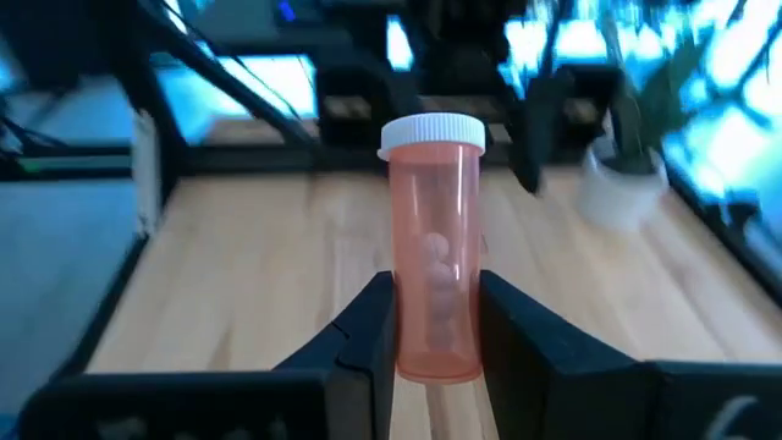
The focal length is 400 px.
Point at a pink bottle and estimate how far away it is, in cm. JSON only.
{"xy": [433, 142], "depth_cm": 9.3}
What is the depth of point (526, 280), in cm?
46.0
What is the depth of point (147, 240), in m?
0.479
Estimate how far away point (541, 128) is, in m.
0.255
